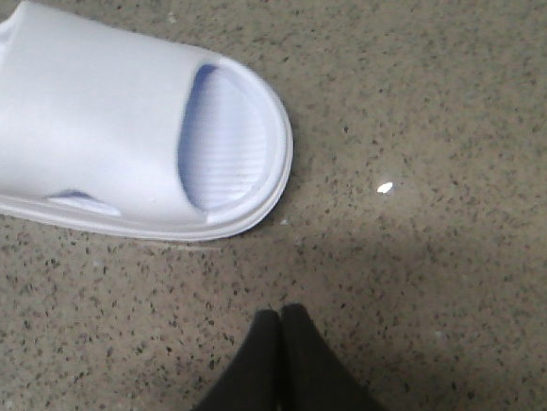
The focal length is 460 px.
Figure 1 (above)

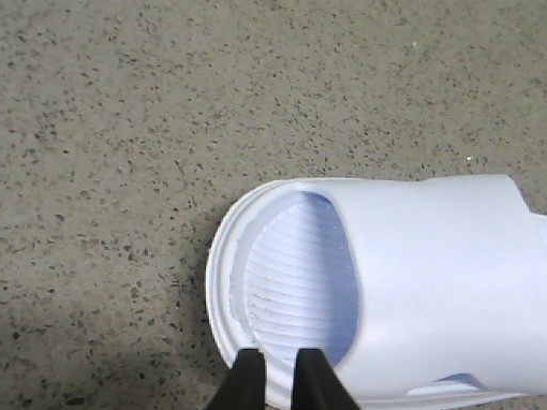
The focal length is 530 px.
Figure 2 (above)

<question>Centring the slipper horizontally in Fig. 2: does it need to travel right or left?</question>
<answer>Left</answer>
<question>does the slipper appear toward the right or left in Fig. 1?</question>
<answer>Left</answer>
